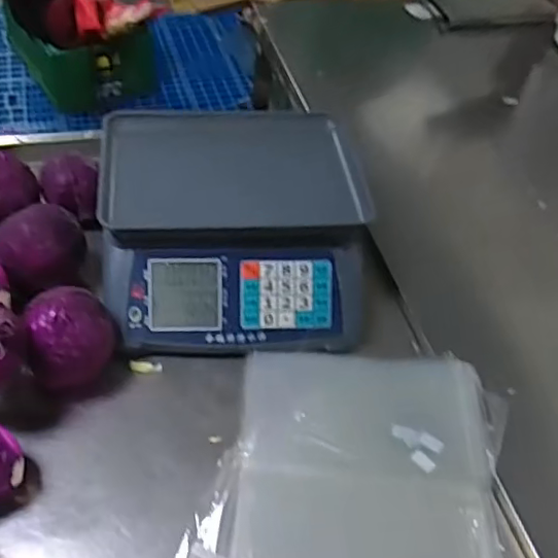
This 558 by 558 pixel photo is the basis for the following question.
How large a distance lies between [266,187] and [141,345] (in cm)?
27.3

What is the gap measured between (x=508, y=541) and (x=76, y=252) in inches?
24.13

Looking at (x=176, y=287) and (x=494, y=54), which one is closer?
(x=176, y=287)

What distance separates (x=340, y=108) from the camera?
6.824 ft

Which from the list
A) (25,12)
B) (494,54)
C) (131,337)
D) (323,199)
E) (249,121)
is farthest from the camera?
(25,12)

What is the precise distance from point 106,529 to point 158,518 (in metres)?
0.055

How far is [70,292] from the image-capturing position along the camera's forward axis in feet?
2.119

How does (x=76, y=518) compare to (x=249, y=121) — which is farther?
(x=249, y=121)

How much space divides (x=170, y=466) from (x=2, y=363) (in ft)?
0.704

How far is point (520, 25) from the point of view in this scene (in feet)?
5.445

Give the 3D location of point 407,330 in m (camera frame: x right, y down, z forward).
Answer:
(0.166, 0.077, 0.833)

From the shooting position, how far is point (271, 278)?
0.750 meters

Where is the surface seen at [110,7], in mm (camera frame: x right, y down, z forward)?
(-674, -1027, 2422)

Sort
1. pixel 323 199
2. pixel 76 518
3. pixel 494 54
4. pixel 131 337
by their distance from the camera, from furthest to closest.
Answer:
pixel 494 54 > pixel 323 199 > pixel 131 337 > pixel 76 518

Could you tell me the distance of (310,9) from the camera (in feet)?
6.338

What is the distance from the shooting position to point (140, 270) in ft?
2.371

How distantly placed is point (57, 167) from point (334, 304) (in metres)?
0.433

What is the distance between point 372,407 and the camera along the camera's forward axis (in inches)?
27.94

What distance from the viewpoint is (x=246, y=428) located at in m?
0.660

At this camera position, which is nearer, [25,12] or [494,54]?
[494,54]

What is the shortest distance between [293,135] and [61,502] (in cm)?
58.3

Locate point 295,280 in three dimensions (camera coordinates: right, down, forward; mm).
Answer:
(16, 7, 756)

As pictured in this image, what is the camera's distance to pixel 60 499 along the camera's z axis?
0.585 m
